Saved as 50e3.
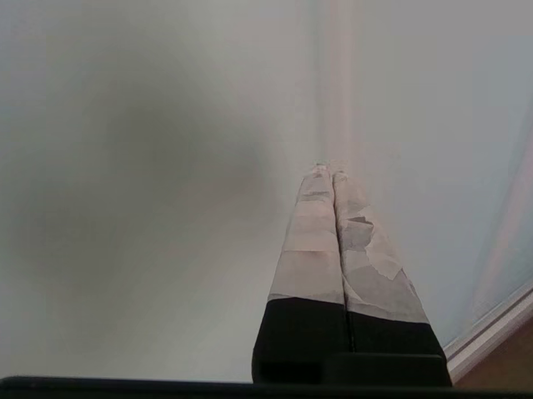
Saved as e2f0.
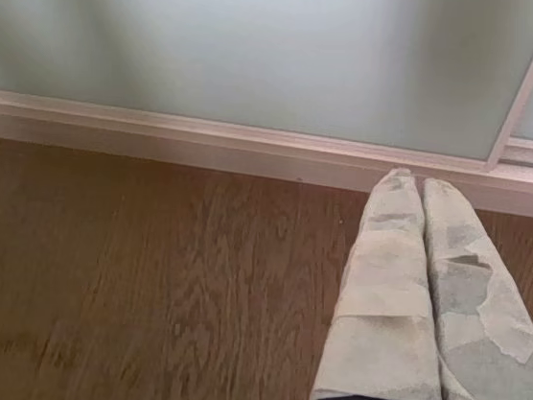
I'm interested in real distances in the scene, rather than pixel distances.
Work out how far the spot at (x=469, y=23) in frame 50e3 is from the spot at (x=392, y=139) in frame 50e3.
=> Approximately 5.1 inches.
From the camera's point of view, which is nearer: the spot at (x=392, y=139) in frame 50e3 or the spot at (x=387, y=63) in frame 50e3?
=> The spot at (x=387, y=63) in frame 50e3.
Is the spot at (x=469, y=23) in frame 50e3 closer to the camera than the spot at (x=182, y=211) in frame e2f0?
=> Yes.
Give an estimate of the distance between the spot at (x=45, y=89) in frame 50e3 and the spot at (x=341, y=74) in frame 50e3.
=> Approximately 8.1 inches.
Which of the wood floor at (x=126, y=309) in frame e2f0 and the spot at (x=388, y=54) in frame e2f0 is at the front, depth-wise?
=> The spot at (x=388, y=54) in frame e2f0.
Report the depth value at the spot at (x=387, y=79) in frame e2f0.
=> Approximately 23.9 inches.
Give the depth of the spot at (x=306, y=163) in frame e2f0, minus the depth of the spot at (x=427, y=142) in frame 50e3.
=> 15.3 inches.
